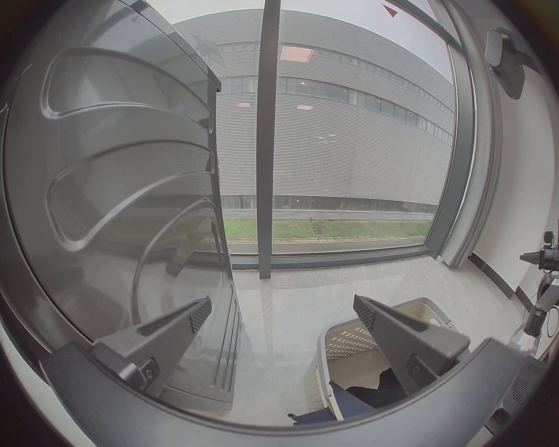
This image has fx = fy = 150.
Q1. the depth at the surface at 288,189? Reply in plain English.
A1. The surface at 288,189 sits about 79.1 cm away.

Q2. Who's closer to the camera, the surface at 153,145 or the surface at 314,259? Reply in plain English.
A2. The surface at 153,145 is the nearer one.

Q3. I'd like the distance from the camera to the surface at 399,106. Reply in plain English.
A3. It's roughly 59.3 cm from the lens.

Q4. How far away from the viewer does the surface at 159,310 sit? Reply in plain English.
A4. Estimated at 12.5 cm.

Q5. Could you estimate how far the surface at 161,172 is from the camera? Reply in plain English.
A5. It's about 13.7 cm away.

